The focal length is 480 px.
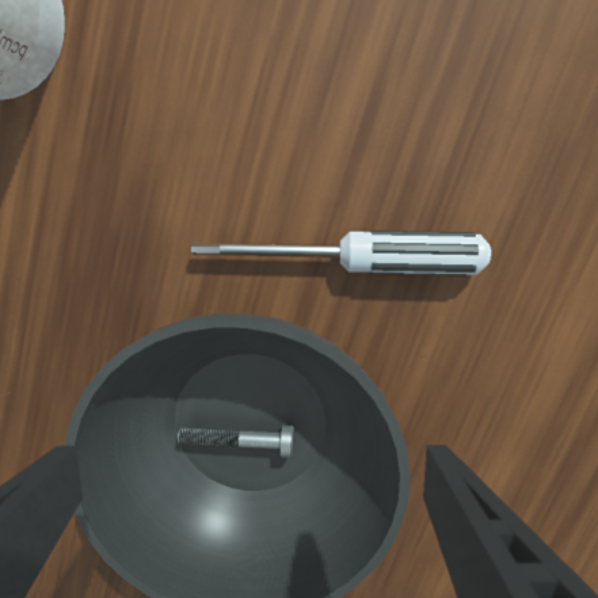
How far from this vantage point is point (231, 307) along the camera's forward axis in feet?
0.579

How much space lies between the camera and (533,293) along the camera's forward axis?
0.172 meters

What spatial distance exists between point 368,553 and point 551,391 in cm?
9.0

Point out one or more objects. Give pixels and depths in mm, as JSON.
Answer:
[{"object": "bowl", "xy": [236, 499], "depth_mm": 189}, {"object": "bolt", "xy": [240, 438], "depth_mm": 176}, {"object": "screwdriver", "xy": [381, 252], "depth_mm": 156}]

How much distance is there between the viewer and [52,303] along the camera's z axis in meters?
0.178

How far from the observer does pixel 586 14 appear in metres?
0.149

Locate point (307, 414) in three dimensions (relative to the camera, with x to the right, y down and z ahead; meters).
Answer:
(0.003, 0.044, 0.182)

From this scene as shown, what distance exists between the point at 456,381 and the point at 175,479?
11.4 cm

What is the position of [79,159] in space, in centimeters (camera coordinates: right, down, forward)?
(-7.6, -4.8, 16.5)

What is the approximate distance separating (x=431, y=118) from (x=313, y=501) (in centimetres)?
14.4

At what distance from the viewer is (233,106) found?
0.522ft

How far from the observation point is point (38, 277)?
17.6 centimetres

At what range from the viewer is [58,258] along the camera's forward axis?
0.570 feet

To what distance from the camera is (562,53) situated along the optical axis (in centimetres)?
15.2

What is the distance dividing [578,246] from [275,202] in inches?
4.16
